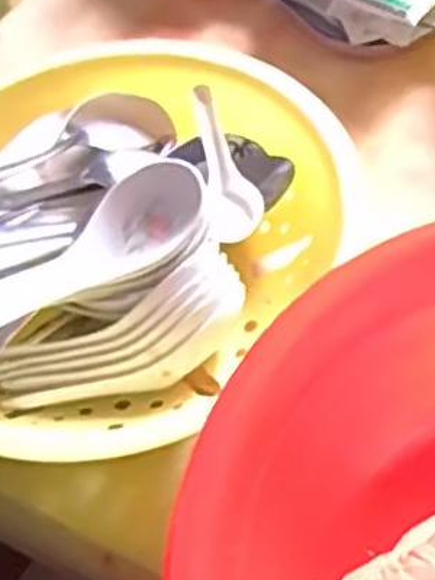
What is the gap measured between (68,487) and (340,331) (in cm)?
16.0

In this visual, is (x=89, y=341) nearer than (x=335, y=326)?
No

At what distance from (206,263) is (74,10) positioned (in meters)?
0.305

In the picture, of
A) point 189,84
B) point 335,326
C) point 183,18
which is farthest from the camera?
point 183,18

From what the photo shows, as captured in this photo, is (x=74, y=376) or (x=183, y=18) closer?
(x=74, y=376)

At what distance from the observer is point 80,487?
45.3cm

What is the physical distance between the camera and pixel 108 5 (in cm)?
66.6

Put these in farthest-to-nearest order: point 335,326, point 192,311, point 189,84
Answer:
point 189,84 → point 192,311 → point 335,326

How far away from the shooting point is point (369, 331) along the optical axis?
39.6 centimetres

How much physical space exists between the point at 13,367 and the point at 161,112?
0.555 feet

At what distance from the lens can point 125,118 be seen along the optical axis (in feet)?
1.713

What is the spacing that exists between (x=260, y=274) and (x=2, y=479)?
0.552ft

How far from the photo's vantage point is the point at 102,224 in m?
0.456

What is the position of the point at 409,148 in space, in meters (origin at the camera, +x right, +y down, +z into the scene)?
(0.116, -0.086, 0.546)

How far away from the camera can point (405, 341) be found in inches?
16.06

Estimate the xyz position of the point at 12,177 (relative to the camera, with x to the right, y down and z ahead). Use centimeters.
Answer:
(-10.7, -5.9, 47.9)

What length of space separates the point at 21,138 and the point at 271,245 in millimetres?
154

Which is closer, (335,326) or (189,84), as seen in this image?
(335,326)

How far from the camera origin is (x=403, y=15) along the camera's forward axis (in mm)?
536

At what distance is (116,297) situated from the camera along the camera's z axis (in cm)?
45.5

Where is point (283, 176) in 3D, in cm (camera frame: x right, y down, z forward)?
(3.5, -6.1, 48.8)

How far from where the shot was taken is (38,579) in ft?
3.011

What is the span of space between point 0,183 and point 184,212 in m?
0.102
